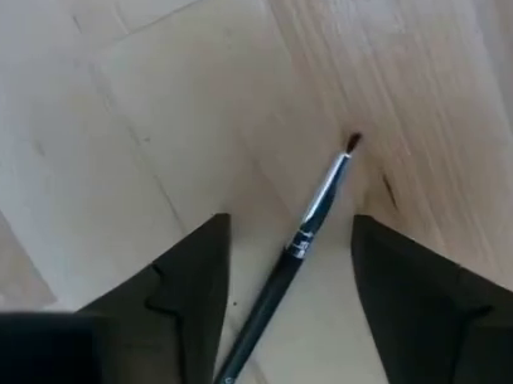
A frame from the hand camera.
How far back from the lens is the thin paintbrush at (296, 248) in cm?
10 centimetres.
